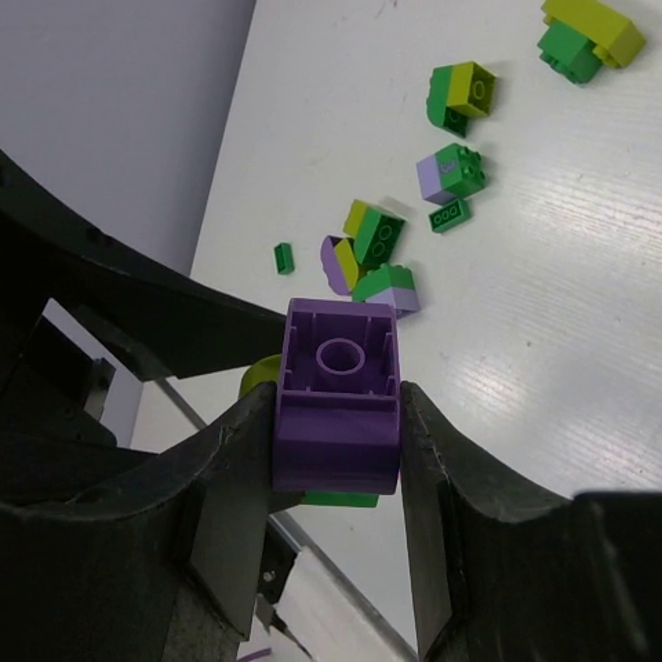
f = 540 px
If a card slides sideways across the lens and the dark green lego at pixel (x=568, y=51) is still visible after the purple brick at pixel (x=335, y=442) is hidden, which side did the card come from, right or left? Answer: left
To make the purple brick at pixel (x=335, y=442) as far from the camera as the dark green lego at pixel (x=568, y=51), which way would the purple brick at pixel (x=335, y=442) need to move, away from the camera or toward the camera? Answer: away from the camera
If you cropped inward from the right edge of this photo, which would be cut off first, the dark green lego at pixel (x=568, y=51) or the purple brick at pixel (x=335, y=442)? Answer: the dark green lego
